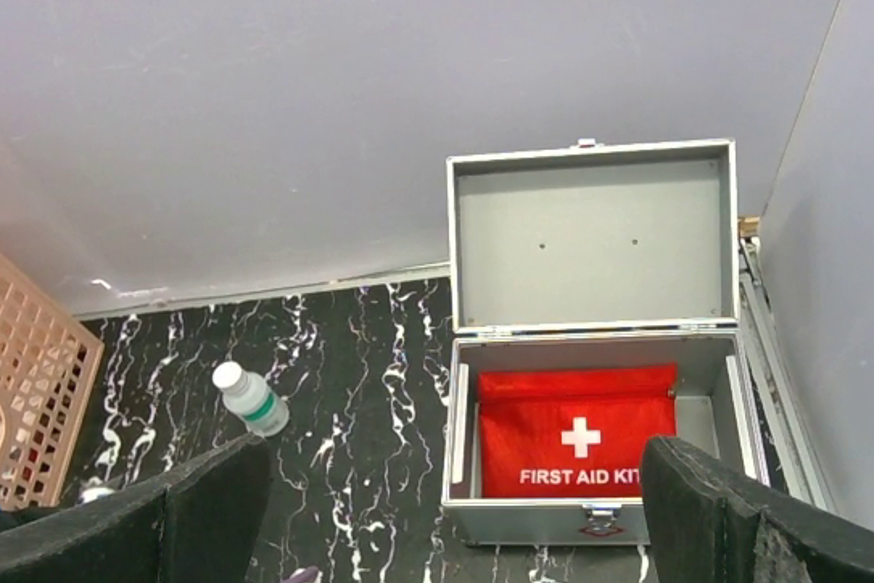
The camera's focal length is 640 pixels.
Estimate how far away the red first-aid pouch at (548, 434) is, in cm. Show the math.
Real size ≈ 18.1 cm
Opposite edges: (480, 437), (674, 429)
Size in pixels = √((674 - 480)² + (437 - 429)²) = 194 px
Distance = focal length × real size / size in pixels = 640 × 18.1 / 194 = 59.7 cm
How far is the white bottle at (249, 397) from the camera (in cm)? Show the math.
Real size ≈ 4.1 cm
Opposite edges: (234, 413), (264, 383)
Size in pixels = √((264 - 234)² + (413 - 383)²) = 42 px
Distance = focal length × real size / size in pixels = 640 × 4.1 / 42 = 62.5 cm
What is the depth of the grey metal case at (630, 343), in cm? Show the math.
Real size ≈ 25.3 cm
Opposite edges: (452, 351), (738, 339)
Size in pixels = √((738 - 452)² + (351 - 339)²) = 286 px
Distance = focal length × real size / size in pixels = 640 × 25.3 / 286 = 56.6 cm
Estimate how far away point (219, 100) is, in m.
0.602
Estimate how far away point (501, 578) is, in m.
0.581
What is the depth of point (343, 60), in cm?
57.8
